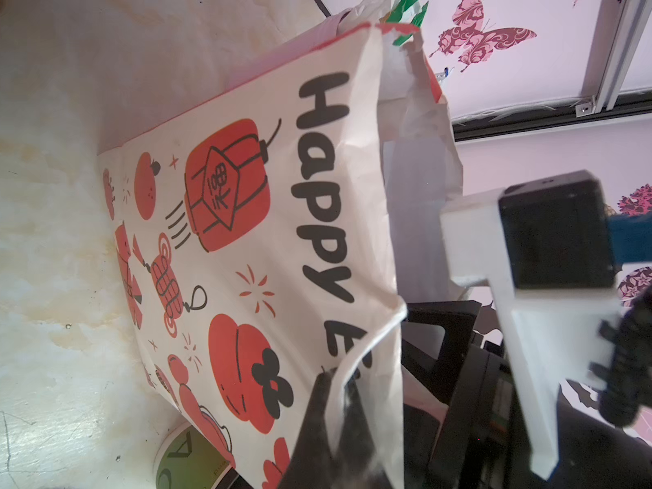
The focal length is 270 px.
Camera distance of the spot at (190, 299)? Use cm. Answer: Approx. 15.8 centimeters.
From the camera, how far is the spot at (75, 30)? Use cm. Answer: Approx. 21.3 centimeters.
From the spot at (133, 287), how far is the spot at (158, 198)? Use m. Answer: Approx. 0.088 meters.
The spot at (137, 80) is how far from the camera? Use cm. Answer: Approx. 24.8 centimeters.
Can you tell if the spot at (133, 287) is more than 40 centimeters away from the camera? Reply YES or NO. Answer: NO.
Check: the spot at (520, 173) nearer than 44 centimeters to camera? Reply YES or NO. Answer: NO.
